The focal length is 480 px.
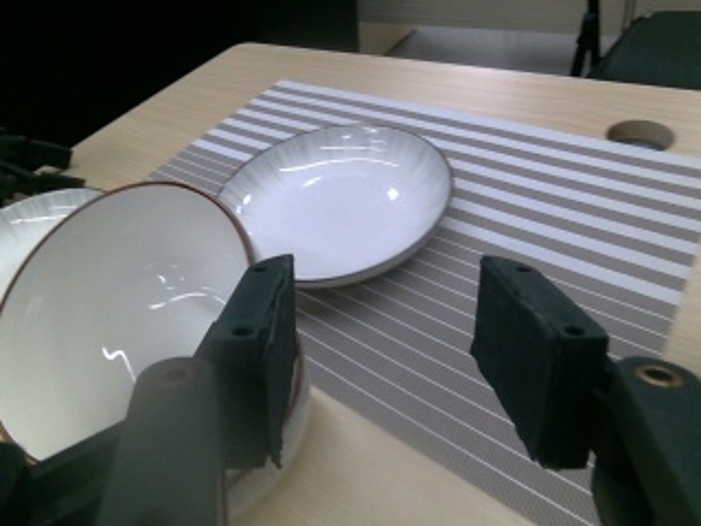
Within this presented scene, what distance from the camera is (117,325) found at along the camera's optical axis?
0.22 m

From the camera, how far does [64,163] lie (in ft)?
1.67

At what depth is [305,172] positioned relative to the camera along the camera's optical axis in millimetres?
412

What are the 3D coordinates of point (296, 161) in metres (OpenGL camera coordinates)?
(-0.047, 0.089, -0.414)

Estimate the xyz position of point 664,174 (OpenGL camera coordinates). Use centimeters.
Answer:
(23.2, 6.6, -35.1)

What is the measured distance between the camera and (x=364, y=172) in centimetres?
40.1

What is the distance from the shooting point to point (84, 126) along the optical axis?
115.4 centimetres

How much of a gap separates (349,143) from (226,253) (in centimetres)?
24.2

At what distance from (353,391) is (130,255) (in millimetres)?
140

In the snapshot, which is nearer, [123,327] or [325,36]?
[123,327]

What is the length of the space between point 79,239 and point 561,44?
83.72 inches

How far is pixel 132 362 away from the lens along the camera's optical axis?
8.48 inches

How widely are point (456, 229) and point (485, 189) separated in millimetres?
50

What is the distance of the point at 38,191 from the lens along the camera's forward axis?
1.390 feet

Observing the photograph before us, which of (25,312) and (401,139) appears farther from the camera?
(401,139)

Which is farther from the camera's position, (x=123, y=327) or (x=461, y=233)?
(x=461, y=233)

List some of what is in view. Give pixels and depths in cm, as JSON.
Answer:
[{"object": "stacked bowls", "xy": [117, 329], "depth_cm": 21.7}, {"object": "striped mat", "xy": [583, 215], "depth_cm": 33.6}]

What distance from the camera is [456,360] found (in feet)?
0.90
